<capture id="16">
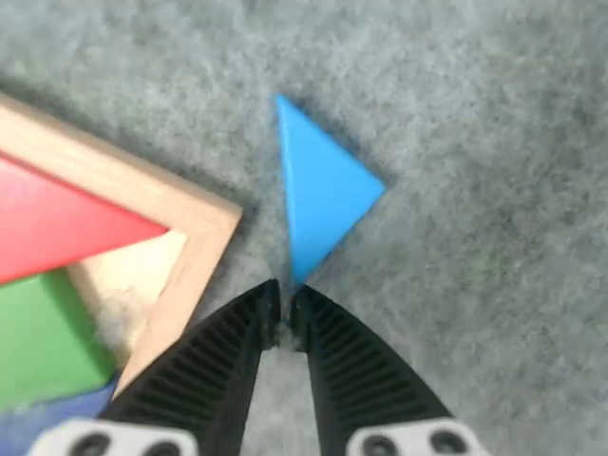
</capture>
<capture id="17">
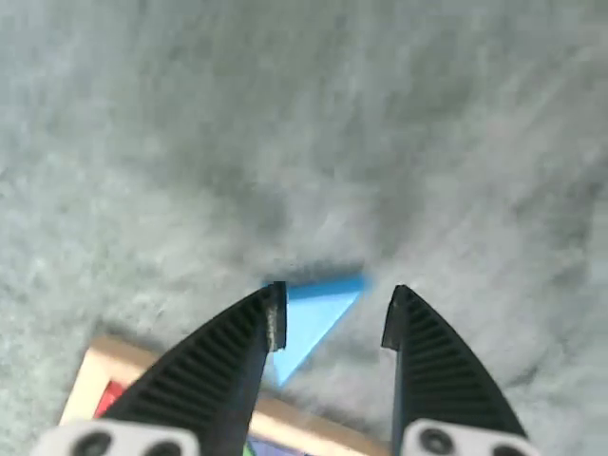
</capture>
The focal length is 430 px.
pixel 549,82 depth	107 mm
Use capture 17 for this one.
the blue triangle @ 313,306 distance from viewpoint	135 mm
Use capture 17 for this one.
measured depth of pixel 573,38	102 mm
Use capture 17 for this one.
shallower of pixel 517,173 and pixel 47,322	Pixel 517,173
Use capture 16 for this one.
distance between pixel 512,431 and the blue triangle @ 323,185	107 mm
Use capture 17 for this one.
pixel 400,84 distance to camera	110 mm
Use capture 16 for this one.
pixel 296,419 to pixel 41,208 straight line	96 mm
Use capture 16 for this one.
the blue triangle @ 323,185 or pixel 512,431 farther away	Pixel 512,431
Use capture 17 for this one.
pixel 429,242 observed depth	131 mm
